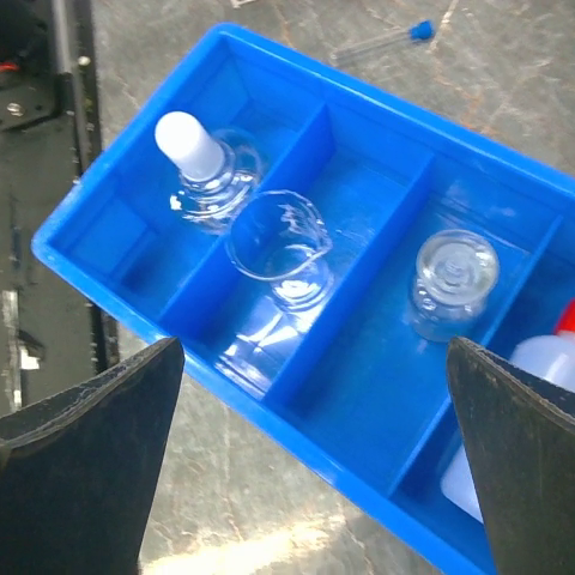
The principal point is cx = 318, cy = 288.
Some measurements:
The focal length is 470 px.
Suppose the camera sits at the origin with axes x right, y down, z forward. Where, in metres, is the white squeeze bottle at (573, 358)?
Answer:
(0.133, 0.037, 0.243)
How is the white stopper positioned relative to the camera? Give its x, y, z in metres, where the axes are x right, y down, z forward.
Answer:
(-0.077, -0.085, 0.267)
